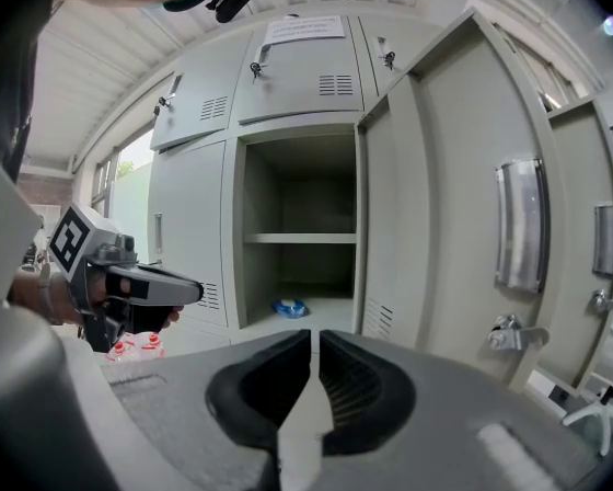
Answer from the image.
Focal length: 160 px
Farther one, the surface at (208, 204) or the surface at (282, 193)?
Answer:
surface at (282, 193)
What distance separates the surface at (429, 317) from the camera (centimetres)? A rough figure will do. Digits only.
Answer:
14
Give me the depth of the surface at (220, 200). Measure in centimetres. A rough figure will do. Digits only.
Answer:
32
How far into the scene is the surface at (454, 164), counting from the camera (centimetres)? A rough figure will do. Digits only.
Answer:
12
What distance is the surface at (182, 282) from the camera at (centimetres)? A rough figure will do. Digits only.
Answer:
16
